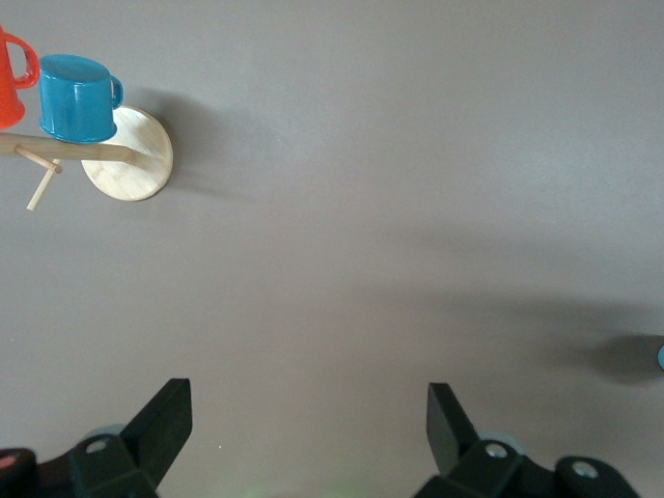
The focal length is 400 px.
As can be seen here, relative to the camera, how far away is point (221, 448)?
0.67 m

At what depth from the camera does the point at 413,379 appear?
0.63 metres

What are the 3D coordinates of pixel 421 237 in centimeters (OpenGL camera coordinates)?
(12.5, 2.4, -58.1)

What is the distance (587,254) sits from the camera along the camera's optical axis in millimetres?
577

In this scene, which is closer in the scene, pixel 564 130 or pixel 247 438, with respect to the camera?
pixel 564 130

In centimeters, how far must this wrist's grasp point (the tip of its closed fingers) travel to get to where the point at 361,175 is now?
44.0

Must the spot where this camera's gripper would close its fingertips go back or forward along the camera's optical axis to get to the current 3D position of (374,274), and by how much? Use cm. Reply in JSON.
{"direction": "forward", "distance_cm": 43.1}

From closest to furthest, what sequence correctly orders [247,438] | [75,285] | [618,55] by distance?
[618,55] < [75,285] < [247,438]

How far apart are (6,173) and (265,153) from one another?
38.6 cm

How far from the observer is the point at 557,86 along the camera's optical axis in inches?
20.97

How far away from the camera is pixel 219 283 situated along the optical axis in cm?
60.7

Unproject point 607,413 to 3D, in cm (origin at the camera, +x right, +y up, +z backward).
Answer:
(42.8, -25.2, -62.7)

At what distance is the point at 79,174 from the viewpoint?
0.58m

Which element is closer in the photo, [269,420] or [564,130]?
[564,130]

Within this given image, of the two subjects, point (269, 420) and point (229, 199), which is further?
point (269, 420)

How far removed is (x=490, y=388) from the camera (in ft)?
2.05

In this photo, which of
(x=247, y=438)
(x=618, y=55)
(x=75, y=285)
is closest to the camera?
(x=618, y=55)

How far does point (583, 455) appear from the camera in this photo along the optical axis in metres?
0.64

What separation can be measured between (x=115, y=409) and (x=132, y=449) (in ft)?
2.14

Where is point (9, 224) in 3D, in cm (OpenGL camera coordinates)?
(-49.1, 4.4, -60.1)

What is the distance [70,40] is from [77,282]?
13.57 inches

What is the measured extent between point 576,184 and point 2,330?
89.8 centimetres

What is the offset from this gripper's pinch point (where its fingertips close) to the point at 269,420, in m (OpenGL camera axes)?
(-0.097, -0.210, -0.487)

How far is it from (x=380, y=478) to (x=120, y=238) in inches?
22.29

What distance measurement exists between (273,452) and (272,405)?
0.09 metres

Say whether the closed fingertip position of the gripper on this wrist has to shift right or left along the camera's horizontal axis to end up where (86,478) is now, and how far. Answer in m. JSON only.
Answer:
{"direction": "left", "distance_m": 0.050}

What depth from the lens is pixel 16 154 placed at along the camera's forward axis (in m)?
0.37
